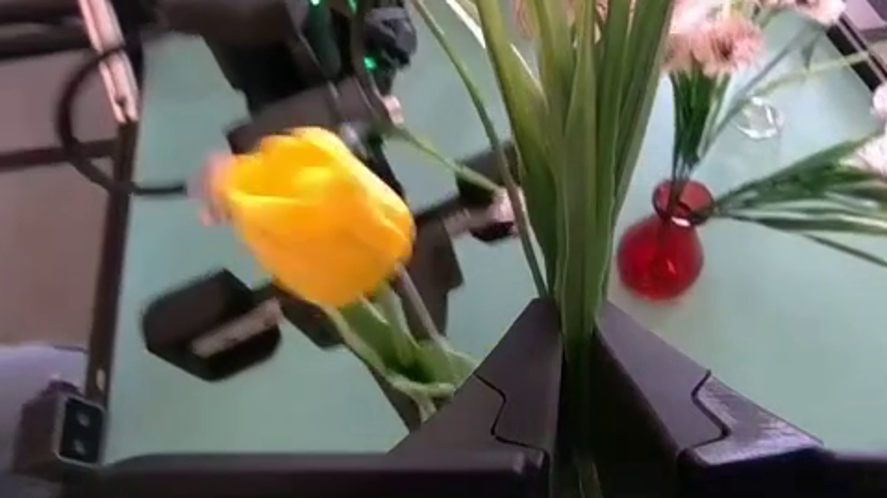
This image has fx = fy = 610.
Q: Which side border of the image, right or left, has less space between it and the red vase?
A: Right.
Q: Compared with the right side of the image, does the left side show less or more of the red vase?
A: Less.
